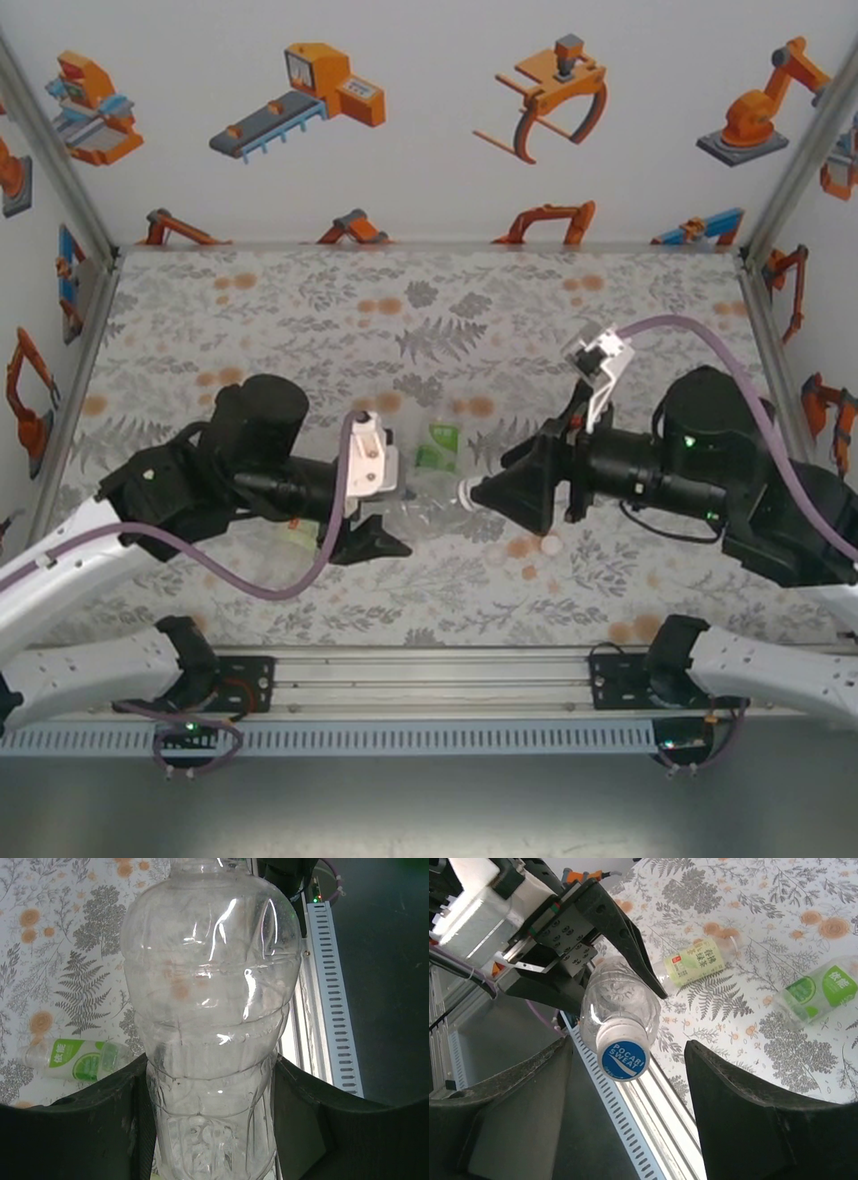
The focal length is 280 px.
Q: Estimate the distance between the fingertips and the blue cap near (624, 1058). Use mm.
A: around 10 mm
